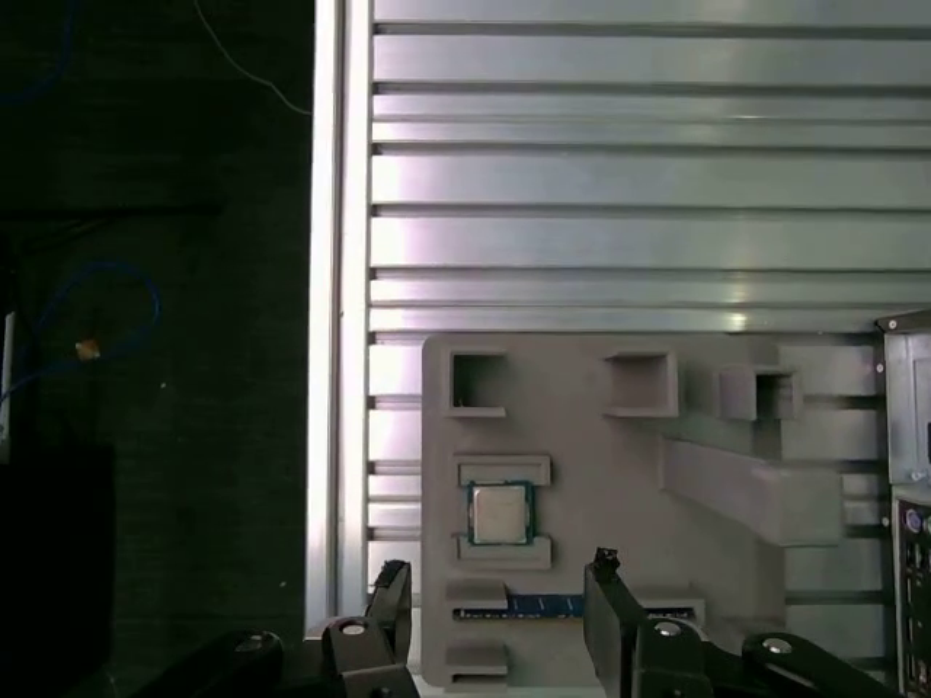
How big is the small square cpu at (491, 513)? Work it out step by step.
True size ~ 3.7 cm
Edges: (469, 513), (533, 513)
Size in the image = 533 - 469 = 64 px
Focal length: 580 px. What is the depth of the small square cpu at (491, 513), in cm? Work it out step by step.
Distance = focal length * true size / size in the image = 580 * 3.7 / 64 = 33.5 cm
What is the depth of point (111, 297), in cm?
121.9
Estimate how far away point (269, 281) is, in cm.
121.5
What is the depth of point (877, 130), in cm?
36.5
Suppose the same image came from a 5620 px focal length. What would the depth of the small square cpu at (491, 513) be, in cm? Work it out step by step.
Distance = focal length * true size / size in the image = 5620 * 3.7 / 64 = 324.9 cm
